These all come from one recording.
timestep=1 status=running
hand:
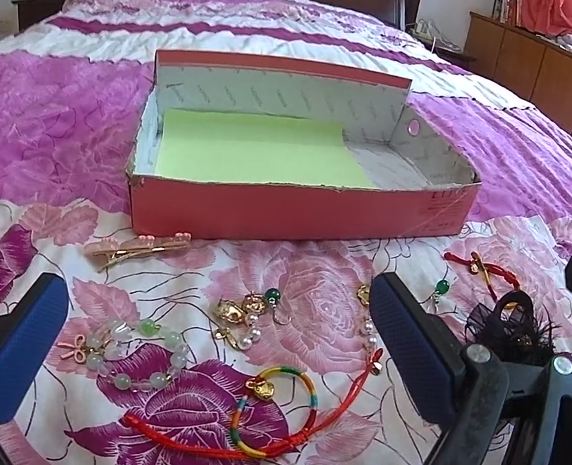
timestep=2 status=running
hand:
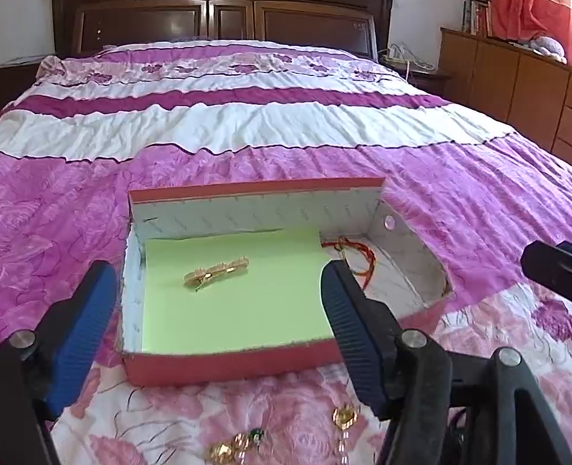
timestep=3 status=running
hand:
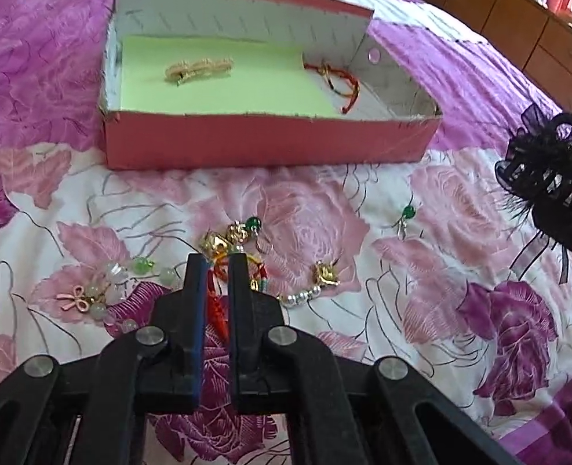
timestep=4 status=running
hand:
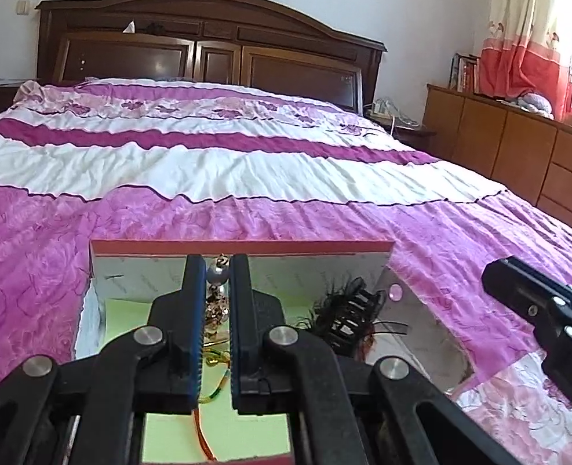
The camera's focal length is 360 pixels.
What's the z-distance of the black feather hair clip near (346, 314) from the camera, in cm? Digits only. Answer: 28.3
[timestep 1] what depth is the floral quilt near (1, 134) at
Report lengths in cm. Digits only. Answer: 24.7
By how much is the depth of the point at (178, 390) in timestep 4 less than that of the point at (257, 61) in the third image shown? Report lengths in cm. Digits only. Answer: 26.4
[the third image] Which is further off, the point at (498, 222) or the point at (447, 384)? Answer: point at (498, 222)
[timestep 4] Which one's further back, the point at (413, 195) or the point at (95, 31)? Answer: point at (95, 31)
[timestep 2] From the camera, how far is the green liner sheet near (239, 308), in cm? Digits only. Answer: 31.9
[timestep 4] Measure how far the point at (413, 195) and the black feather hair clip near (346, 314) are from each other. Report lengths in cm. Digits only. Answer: 56.1
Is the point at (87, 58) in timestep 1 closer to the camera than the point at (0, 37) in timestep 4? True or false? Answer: true
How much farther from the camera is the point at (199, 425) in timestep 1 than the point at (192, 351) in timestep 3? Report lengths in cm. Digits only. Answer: 5.9
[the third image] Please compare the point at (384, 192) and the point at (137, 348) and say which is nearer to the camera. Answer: point at (137, 348)
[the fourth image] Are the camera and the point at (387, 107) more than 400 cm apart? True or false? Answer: false
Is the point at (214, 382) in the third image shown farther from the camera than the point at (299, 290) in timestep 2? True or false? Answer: false
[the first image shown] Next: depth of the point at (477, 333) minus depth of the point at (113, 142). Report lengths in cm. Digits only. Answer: -9.2
